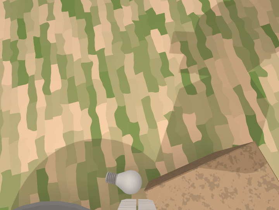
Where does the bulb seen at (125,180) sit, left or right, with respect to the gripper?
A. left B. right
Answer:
A.
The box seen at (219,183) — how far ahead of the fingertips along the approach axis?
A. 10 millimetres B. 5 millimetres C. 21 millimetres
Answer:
C.
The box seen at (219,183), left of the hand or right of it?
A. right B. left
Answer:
A.
